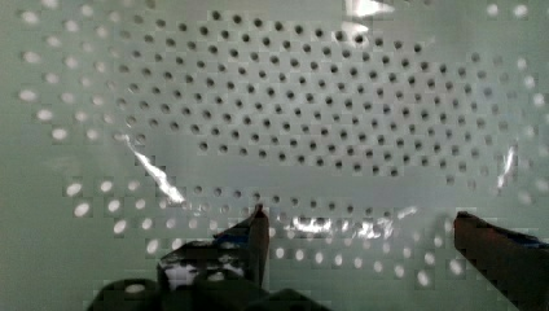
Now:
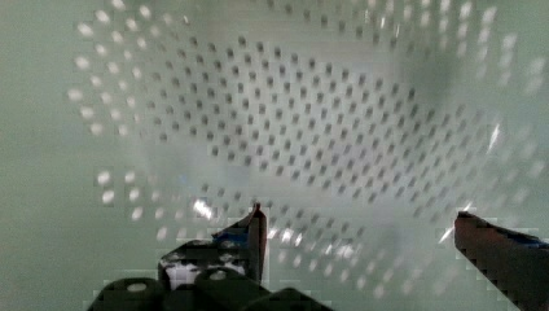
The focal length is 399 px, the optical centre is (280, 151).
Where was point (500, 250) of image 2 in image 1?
on the gripper
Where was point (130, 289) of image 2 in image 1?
on the gripper
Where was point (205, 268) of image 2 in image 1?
on the gripper
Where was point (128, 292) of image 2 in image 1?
on the gripper
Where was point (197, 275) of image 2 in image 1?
on the gripper
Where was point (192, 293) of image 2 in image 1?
on the gripper
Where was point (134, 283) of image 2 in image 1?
on the gripper
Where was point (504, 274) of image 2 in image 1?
on the gripper
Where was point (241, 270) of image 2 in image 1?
on the gripper
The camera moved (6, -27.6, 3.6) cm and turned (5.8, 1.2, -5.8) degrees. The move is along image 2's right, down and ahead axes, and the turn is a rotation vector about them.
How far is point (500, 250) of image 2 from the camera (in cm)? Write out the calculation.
In image 1: it moves with the camera, so can't triangulate
Depth ~ 13.8 cm
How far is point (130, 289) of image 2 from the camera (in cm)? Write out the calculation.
In image 1: it moves with the camera, so can't triangulate
Depth ~ 9.6 cm
